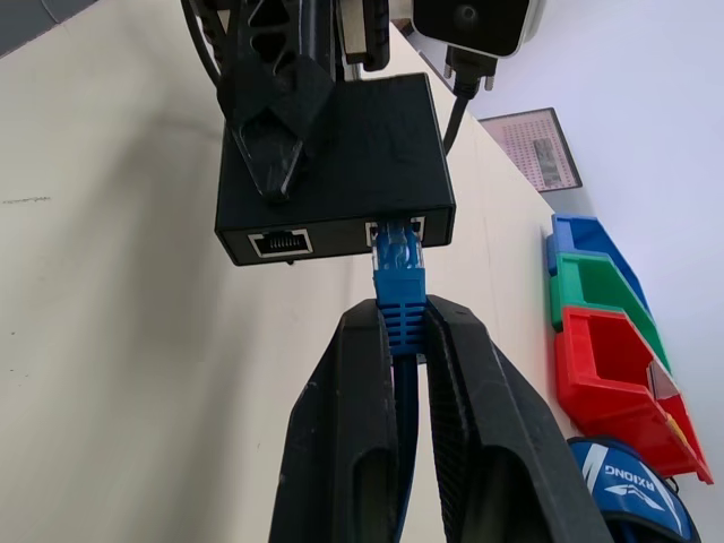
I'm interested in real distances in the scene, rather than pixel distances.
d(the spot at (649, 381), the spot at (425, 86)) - 20.2in
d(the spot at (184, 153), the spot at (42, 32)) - 3.1in
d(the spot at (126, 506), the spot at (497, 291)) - 16.1in
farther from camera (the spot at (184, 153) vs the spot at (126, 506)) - the spot at (184, 153)
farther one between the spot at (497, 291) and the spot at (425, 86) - the spot at (497, 291)
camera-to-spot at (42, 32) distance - 7.9in
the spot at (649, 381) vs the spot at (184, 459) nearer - the spot at (184, 459)
